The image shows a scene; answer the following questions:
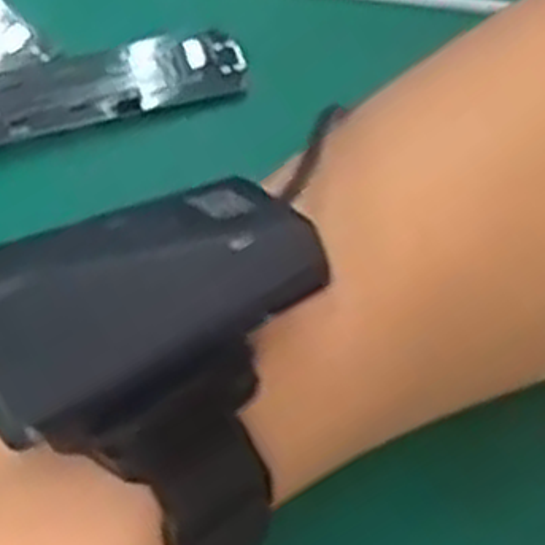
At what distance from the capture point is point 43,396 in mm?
196

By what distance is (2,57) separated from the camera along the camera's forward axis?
1.147 feet

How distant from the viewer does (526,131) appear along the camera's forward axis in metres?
0.28

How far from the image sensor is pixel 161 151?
0.35 metres

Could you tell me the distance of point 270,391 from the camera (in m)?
0.24

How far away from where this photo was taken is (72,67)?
13.81 inches

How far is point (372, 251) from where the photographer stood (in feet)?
0.85

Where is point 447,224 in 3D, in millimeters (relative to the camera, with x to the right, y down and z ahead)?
(39, -10, 270)

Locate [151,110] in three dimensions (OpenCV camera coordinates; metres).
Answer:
(-0.036, -0.048, 0.352)

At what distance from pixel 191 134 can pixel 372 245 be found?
111mm

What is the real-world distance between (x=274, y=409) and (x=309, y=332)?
0.060 ft

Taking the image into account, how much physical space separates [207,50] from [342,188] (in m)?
0.12

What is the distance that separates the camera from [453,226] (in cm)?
27.0

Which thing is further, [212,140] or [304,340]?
[212,140]

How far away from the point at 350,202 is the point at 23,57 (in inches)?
5.48

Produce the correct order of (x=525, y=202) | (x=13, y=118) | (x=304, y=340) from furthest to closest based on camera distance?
1. (x=13, y=118)
2. (x=525, y=202)
3. (x=304, y=340)

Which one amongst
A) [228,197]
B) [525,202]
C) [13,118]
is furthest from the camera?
[13,118]

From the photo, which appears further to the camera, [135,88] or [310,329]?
[135,88]

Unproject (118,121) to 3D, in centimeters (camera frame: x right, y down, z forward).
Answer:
(-4.6, -4.5, 35.0)

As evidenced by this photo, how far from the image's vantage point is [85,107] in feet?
1.14

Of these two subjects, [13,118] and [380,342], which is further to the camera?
[13,118]

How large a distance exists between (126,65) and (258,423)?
0.493 ft
